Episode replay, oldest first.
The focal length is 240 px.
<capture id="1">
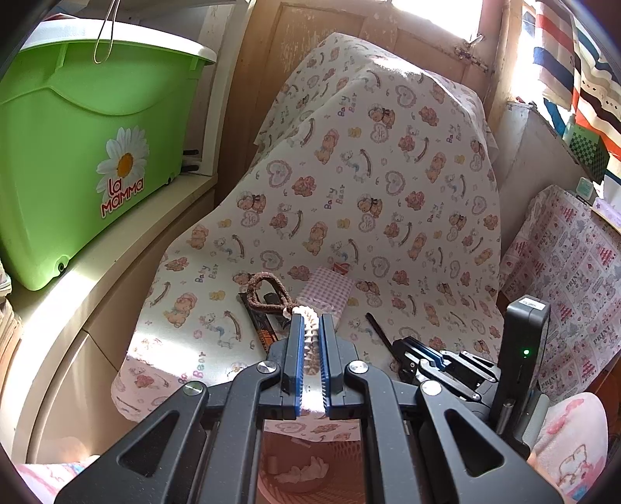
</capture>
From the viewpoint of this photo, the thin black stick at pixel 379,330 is 27.1 cm away.
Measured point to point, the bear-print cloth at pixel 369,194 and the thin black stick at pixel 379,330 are 18.4 cm apart.
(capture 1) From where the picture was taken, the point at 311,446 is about 45.1 cm away.
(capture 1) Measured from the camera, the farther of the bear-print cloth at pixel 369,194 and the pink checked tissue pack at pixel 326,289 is the bear-print cloth.
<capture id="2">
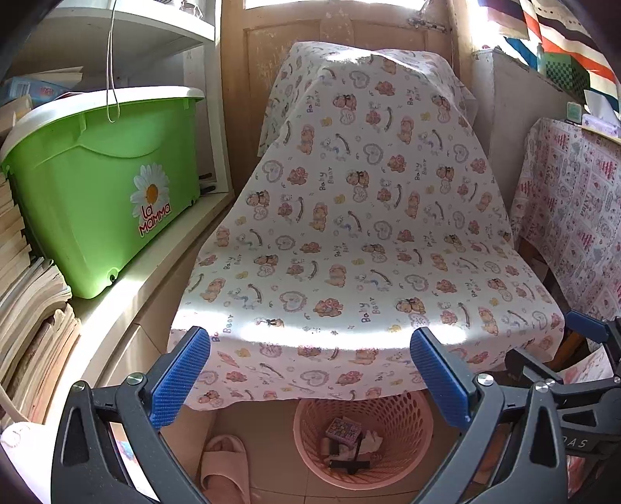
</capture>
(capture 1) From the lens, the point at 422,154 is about 28.9 cm away.
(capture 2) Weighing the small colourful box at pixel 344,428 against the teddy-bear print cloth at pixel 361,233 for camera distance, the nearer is the teddy-bear print cloth.
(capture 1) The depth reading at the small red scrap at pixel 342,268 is 32.7 cm.
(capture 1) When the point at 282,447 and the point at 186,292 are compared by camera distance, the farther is the point at 282,447.
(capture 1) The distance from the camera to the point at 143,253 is 28.7 cm.
